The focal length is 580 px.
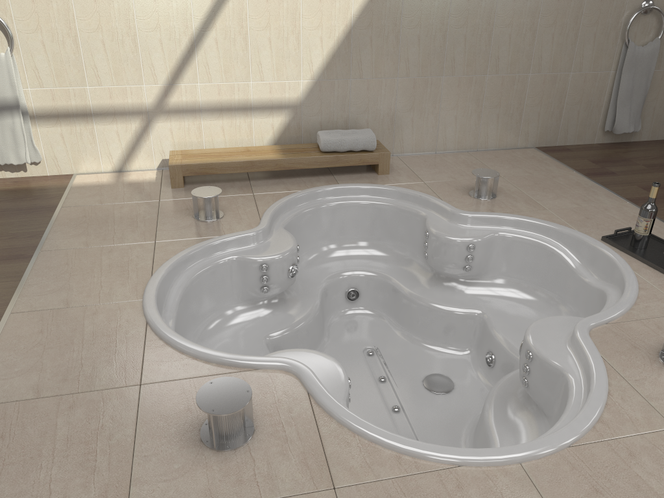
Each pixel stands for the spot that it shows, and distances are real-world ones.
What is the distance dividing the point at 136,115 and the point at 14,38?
2.31 feet

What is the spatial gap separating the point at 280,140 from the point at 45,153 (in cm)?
136

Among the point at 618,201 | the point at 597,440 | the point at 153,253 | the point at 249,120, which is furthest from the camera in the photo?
the point at 249,120

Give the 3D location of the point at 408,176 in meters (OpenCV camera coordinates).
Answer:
(0.46, -0.44, 3.46)

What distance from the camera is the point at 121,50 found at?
10.4ft

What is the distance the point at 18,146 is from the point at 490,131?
2905 millimetres

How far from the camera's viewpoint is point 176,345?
1.93m

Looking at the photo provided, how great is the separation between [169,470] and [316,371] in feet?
1.93

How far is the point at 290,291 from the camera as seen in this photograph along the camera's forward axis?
2.96 m

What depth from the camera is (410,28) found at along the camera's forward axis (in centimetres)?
346

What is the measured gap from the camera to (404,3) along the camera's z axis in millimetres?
3385

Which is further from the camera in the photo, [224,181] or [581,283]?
[224,181]

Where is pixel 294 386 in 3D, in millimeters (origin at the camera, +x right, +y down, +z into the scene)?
(-117, 424, 1779)

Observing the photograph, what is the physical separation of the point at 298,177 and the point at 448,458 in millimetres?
2199

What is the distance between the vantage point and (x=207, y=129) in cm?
346

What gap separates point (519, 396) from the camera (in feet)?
7.60

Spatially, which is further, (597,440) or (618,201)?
(618,201)

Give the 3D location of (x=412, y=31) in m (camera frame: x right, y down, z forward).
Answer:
(0.48, -1.31, 3.47)

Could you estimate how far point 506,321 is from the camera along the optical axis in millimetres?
2805

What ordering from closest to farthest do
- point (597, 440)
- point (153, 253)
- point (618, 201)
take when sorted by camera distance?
point (597, 440) < point (153, 253) < point (618, 201)

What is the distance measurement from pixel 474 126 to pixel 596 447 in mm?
2655

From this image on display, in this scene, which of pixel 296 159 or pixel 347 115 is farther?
pixel 347 115

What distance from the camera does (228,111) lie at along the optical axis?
3441 millimetres
